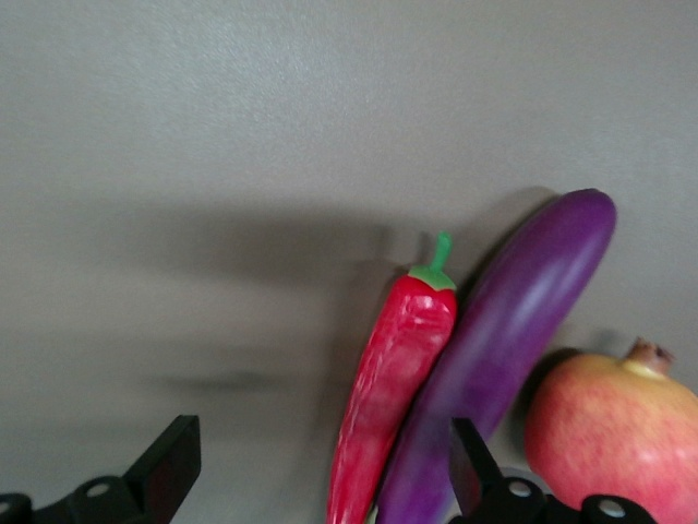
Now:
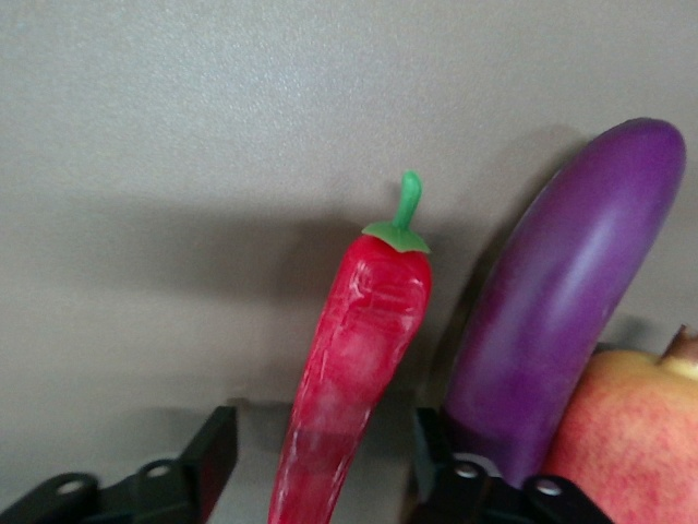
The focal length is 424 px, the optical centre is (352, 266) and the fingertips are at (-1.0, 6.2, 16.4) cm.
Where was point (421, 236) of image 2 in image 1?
[449, 276]
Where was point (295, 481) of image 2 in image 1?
[352, 456]
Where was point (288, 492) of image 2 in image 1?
[346, 464]
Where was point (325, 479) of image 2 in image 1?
[376, 452]
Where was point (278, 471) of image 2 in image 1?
[338, 446]
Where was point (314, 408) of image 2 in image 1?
[369, 400]
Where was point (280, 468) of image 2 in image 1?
[340, 445]
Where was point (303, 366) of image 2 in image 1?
[358, 367]
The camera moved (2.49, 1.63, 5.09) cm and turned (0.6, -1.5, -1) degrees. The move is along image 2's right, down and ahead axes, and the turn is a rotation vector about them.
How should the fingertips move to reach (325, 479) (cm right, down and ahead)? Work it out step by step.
In image 1: (376, 452)
Lens distortion: small
Without the rotation = (376, 452) rotated by (-0.6, 1.5, 1) degrees = (384, 458)
Disparity in x = 384 - 325 = 59 px
Pixels from centre = 384 - 352 = 32 px
Depth = (focal length × move right - pixels from centre × move ahead) / disparity = (424 × 2.49 - 32 × 5.09) / 59 = (1055.76 - 162.88) / 59 = 892.88 / 59 = 15.1 cm
Right of the camera = (x - centre x) × depth / focal length = (325 - 352) × 15.1 / 424 = -1.0 cm
Down from the camera = (y - centre y) × depth / focal length = (479 - 266) × 15.1 / 424 = 7.6 cm
Offset = (right, down, depth) - fingertips = (-1.0, 7.6, 15.1) - (-1.0, 6.2, 16.4) = (0.0, 1.4, -1.3) cm
Would closing now pinch that exact spot? maybe
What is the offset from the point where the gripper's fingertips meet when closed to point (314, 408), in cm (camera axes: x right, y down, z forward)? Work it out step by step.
In image 1: (369, 400)
Lens distortion: small
Without the rotation = (369, 400) rotated by (-0.6, 1.5, 1) degrees = (378, 405)
Disparity in x = 378 - 314 = 64 px
Pixels from centre = 378 - 352 = 26 px
Depth = (focal length × move right - pixels from centre × move ahead) / disparity = (424 × 2.49 - 26 × 5.09) / 64 = (1055.76 - 132.34) / 64 = 923.42 / 64 = 14.4 cm
Right of the camera = (x - centre x) × depth / focal length = (314 - 352) × 14.4 / 424 = -1.3 cm
Down from the camera = (y - centre y) × depth / focal length = (408 - 266) × 14.4 / 424 = 4.8 cm
Offset = (right, down, depth) - fingertips = (-1.3, 4.8, 14.4) - (-1.0, 6.2, 16.4) = (-0.3, -1.4, -2.0) cm
Would closing now pinch that exact spot? maybe
